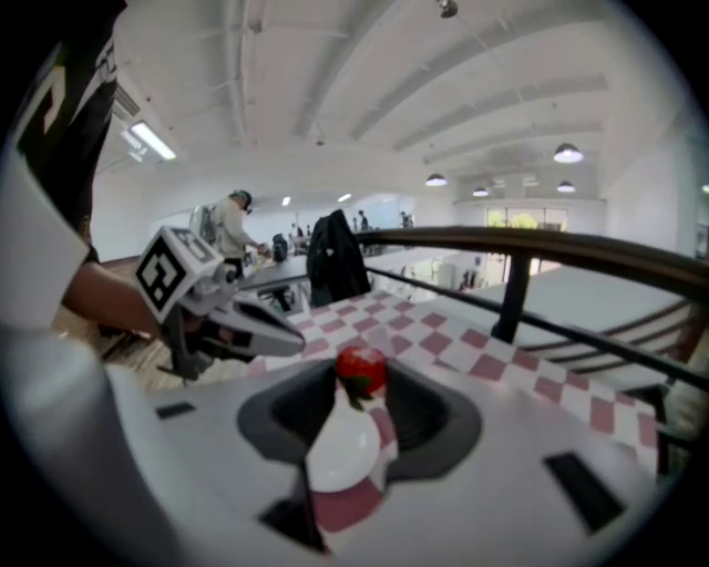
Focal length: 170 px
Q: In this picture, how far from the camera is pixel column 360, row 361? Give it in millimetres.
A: about 98 millimeters
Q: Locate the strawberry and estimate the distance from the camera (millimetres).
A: column 360, row 364, 97 millimeters
